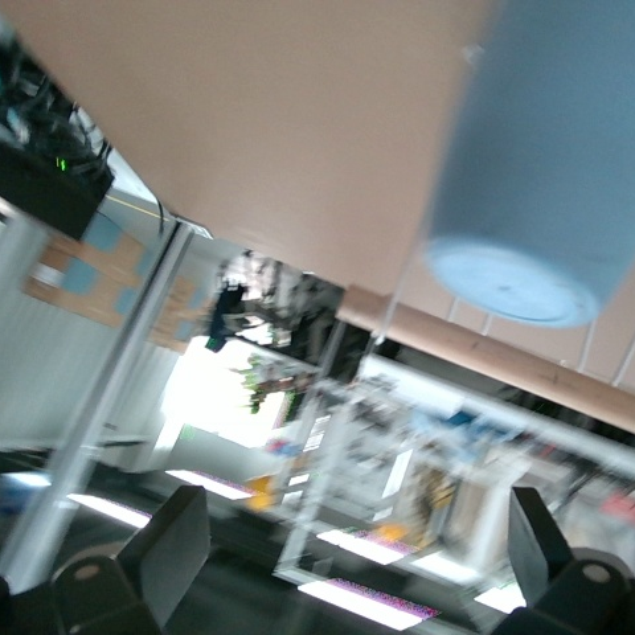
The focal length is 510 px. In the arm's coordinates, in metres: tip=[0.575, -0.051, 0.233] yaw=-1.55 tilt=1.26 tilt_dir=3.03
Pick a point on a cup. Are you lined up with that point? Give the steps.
Cup: pixel (577, 146)
Where the gripper would land, going straight down: above the image
Gap right in the image ~ 0.018 m
Gap up in the image ~ 0.070 m (as if seen from straight overhead; perspective puts the point's pixel below the landing spot)
Image right, in the arm's axes = (cos(yaw), sin(yaw)) = (cos(-1.55), sin(-1.55)) = (0.021, -1.000)
Image up, in the arm's axes = (-sin(yaw), cos(yaw)) = (1.000, 0.021)
Move = gap right * image right + gap up * image up = 0.018 * (0.021, -1.000) + 0.070 * (1.000, 0.021) = (0.070, -0.017) m
New position = tip + move = (0.575, -0.051) + (0.070, -0.017) = (0.645, -0.068) m
Distance to move = sqrt(0.070**2 + (-0.017)**2) = 0.072 m
Lined up (within 0.02 m)? 0.072 >= 0.02, so no
